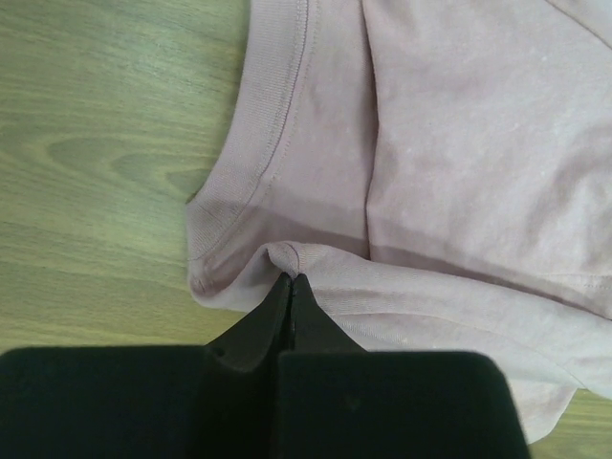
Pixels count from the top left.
Operator: Could you estimate how far the spot at pixel (562, 238) is from the camera?
Robot: It's roughly 21.0 cm from the lens.
Operator: Quick one: depth of the spot at pixel (125, 137)?
Robot: About 16.2 cm from the camera.
Operator: How long would a straight line from the collar at (277, 105) to the spot at pixel (164, 171) be?
Robot: I'd say 5.9 cm.
Operator: What depth would a depth sensor at the camera report for the spot at pixel (164, 171)?
Robot: It's 17.0 cm away.
Operator: depth from camera for the collar at (277, 105)
Robot: The depth is 16.3 cm.
Operator: Give me the range from the camera to the spot at pixel (89, 149).
Robot: The spot at pixel (89, 149) sits about 16.2 cm away.
